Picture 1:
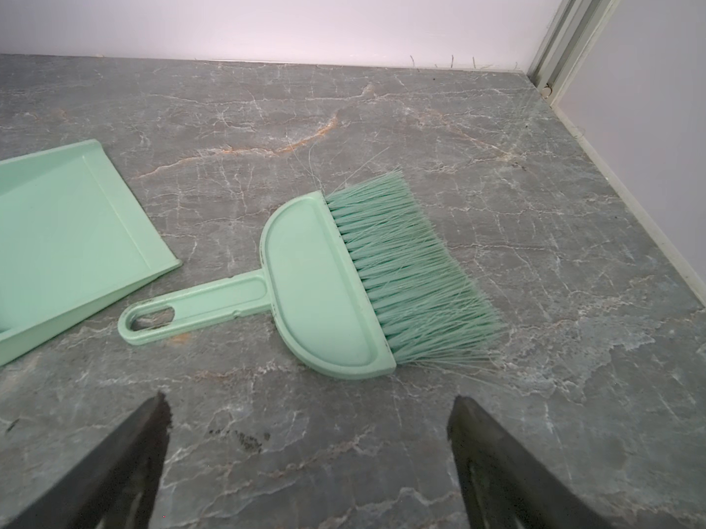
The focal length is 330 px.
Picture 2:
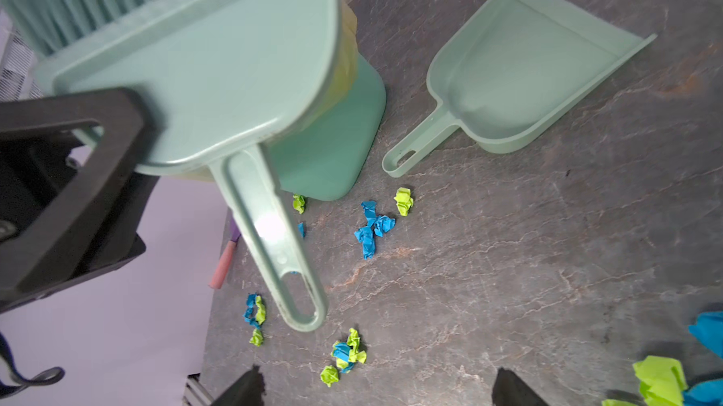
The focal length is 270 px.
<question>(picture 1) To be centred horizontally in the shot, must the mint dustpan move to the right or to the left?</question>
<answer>right</answer>
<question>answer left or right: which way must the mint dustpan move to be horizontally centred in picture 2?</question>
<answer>left</answer>
